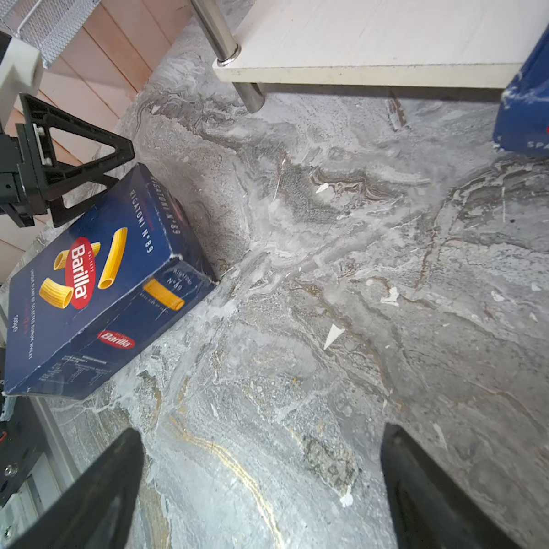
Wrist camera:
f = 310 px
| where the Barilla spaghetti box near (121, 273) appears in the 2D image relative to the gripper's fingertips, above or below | above |
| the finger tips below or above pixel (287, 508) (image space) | above |
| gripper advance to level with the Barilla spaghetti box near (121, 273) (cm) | 17.1 |
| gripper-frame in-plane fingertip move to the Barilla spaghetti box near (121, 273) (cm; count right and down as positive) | [-11.2, 3.3] |
